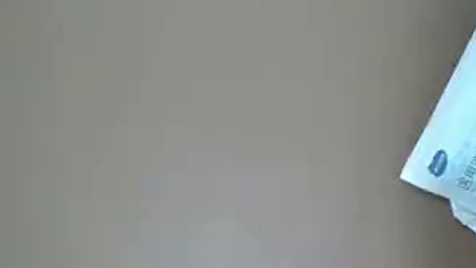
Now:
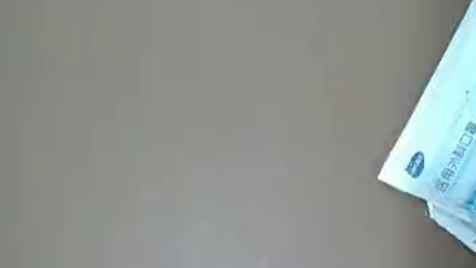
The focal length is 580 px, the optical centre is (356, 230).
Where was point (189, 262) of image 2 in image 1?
[211, 267]
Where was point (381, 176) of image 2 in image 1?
[403, 175]
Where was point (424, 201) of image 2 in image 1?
[447, 200]
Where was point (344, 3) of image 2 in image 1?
[362, 1]
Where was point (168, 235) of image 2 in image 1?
[189, 240]
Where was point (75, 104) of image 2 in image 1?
[92, 110]
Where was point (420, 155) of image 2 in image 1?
[442, 154]
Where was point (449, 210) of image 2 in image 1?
[473, 209]
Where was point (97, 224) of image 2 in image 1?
[117, 230]
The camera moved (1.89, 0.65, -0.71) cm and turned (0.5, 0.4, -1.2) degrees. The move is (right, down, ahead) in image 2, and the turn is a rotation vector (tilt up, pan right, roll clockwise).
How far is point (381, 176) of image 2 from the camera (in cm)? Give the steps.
Match in image 1: (403, 175)
Lens distortion: small
Without the rotation = (403, 175) rotated by (-0.5, -0.4, 1.2) degrees = (400, 181)
Parallax in x = 400 - 381 = 19 px
Pixels from centre = 400 - 356 = 44 px
Depth = (focal length · move right - pixels from centre · move ahead) / parallax = (580 · 1.89 - 44 · (-0.71)) / 19 = (1096.2 - (-31.24)) / 19 = 1127.44 / 19 = 59.3 cm
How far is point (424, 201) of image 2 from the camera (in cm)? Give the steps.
Match in image 1: (447, 200)
Lens distortion: small
Without the rotation = (447, 200) rotated by (-0.5, -0.4, 1.2) degrees = (443, 207)
Parallax in x = 443 - 424 = 19 px
Pixels from centre = 443 - 356 = 87 px
Depth = (focal length · move right - pixels from centre · move ahead) / parallax = (580 · 1.89 - 87 · (-0.71)) / 19 = (1096.2 - (-61.77)) / 19 = 1157.97 / 19 = 60.9 cm
